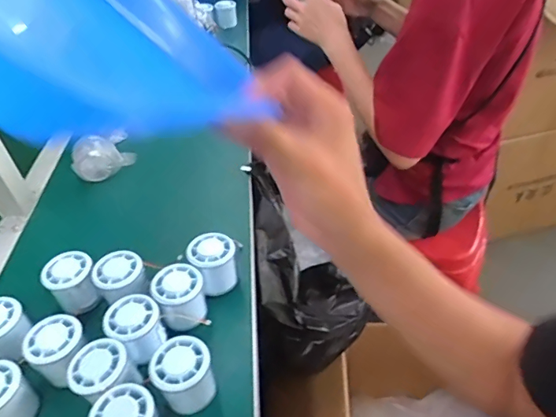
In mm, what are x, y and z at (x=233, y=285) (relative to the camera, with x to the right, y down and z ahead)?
(-56, 98, 577)

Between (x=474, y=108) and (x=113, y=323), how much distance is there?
0.632m

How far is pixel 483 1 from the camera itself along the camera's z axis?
0.749m

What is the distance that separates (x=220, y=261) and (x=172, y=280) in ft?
0.189

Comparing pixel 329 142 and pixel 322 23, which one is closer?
pixel 329 142

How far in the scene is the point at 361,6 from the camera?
2.914 feet

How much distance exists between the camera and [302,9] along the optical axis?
30.90 inches

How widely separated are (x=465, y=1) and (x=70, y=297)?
60.4 cm

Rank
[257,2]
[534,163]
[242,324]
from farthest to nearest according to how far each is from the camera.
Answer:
[257,2], [534,163], [242,324]

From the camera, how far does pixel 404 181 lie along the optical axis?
2.859ft

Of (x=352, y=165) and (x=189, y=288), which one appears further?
(x=189, y=288)

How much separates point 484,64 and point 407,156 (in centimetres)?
16.2

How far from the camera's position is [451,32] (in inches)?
23.51

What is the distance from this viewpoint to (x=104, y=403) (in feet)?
1.383

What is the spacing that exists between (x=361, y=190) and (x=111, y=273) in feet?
1.143

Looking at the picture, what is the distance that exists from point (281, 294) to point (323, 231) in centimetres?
40.3

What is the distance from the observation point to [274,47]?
70.70 inches

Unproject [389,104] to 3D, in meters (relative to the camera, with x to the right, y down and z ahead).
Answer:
(0.164, -0.153, 0.674)

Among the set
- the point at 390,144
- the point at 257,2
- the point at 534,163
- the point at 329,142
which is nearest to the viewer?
the point at 329,142

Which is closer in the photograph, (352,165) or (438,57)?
(352,165)

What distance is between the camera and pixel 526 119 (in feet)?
4.733

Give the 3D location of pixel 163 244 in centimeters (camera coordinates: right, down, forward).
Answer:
(-18.6, 5.8, 74.3)

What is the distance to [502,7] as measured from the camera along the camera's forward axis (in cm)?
74.7
